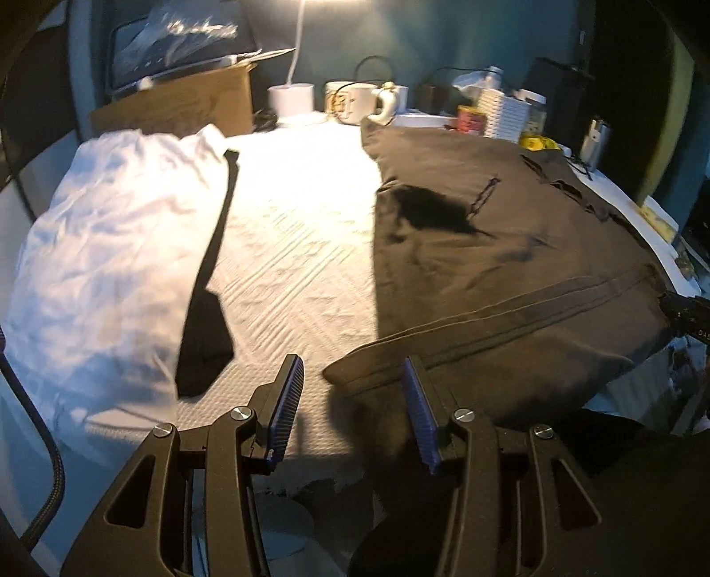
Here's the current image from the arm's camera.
If I'm looking through this camera, how far away is the white mug @ (355, 104)? No need to be exact. Write numbers in words.
thirty-nine centimetres

how far between the white basket @ (506, 113) and the white mug @ (355, 104)
No need to be exact. Write numbers in words.
thirty centimetres

What is the depth separation between the big dark shirt @ (488, 248) and the cardboard box @ (177, 111), the farther of the two? No need to be exact. Write numbers in words.
six centimetres

Estimate how far from the lens the white basket @ (506, 113) is. No need to be exact. Write numbers in words.
thirty-nine centimetres

How far away from the viewer does the white cloth @ (301, 248) sit? No need to be exact. Write numbers in words.
nineteen centimetres

What is the depth value of the spot at pixel (134, 193)? No need to be exact. Write numbers in words.
eighteen centimetres

Depth reading at the spot at pixel (242, 313)? No need to be exact. Write numbers in words.
fifteen centimetres

